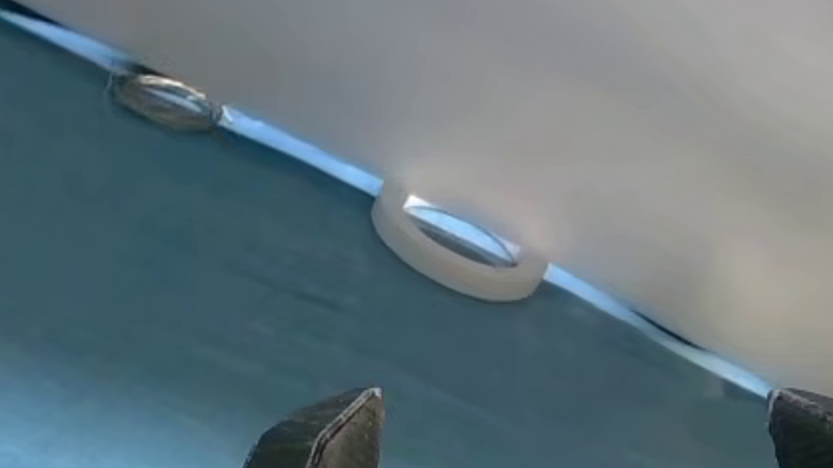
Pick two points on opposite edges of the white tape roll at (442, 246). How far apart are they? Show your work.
Actual size: about 9.2 cm
Endpoints: (372, 211), (531, 290)
Apparent size = sqrt((531 - 372)^2 + (290 - 211)^2) = 178 px
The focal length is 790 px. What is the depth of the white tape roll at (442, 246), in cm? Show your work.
Distance from the camera = focal length * actual size / apparent size = 790 * 9.2 / 178 = 40.8 cm
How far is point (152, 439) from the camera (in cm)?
23.0
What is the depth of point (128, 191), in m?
0.330
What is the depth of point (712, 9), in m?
0.362
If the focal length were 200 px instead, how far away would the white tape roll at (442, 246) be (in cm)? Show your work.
Distance from the camera = focal length * actual size / apparent size = 200 * 9.2 / 178 = 10.3 cm
